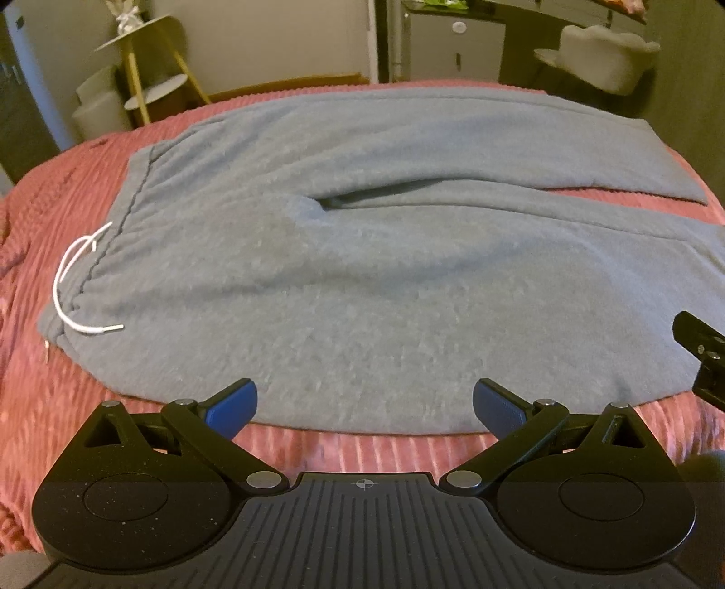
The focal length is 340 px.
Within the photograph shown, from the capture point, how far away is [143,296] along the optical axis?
273 millimetres

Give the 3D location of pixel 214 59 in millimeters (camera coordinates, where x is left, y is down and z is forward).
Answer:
(801, -1290, 1322)

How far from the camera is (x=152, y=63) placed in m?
1.21

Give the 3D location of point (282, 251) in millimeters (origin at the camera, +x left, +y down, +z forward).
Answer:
(70, -42, 279)

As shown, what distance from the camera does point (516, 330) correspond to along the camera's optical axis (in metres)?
0.25

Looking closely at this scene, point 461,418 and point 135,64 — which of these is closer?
point 461,418

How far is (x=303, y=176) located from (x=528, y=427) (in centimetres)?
30.5

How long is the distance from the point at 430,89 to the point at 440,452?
48.6 centimetres

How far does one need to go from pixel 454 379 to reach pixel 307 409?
0.11 metres

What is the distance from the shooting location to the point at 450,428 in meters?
0.22

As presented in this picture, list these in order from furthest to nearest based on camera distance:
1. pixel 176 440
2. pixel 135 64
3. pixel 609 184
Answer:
1. pixel 135 64
2. pixel 609 184
3. pixel 176 440

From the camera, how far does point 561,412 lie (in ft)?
0.28

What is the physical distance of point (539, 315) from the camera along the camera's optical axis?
0.26m

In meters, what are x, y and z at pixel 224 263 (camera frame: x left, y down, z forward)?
(0.124, -0.033, 0.282)

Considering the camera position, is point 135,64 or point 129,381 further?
point 135,64

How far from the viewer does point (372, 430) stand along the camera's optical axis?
0.22 meters

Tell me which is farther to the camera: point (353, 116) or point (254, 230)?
point (353, 116)

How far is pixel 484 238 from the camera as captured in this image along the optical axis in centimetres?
29.3

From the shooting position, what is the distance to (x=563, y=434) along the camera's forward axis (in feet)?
0.26

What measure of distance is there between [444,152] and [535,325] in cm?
21.7

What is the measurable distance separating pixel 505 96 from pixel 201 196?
467mm

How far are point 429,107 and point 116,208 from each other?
0.44 meters

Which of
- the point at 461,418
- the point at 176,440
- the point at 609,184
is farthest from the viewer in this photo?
the point at 609,184
